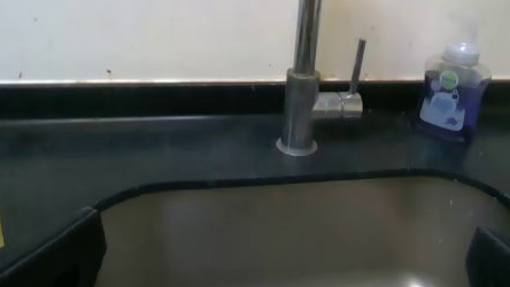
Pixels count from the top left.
Would a gripper entering from the left border of the photo reach the soap bottle @ [454, 92] sooner than one entering from the right border?
no

Moving the soap bottle @ [454, 92] the least distance sideways to touch a side border, which border, left or right, would it touch?
right

If you scatter-plot the objects' pixel coordinates on matplotlib's default y-up axes without inverting them, which of the soap bottle @ [454, 92] or the faucet @ [310, 32] is plotted lower?
the faucet

